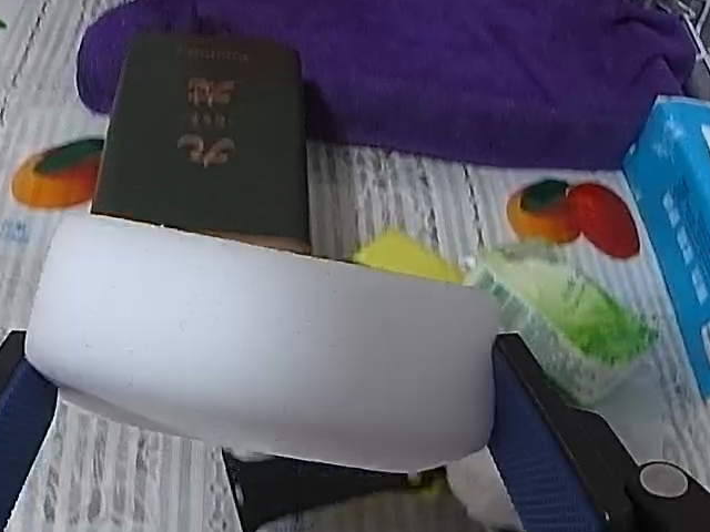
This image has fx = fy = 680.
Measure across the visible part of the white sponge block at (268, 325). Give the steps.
Actual size ≈ 3.3 cm
Edges: (244, 450), (283, 251)
Size in pixels = sqrt((283 - 244)^2 + (450 - 251)^2) = 203 px
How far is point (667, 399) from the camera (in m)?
0.271
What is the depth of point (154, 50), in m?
0.293
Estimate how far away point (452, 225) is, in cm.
32.8
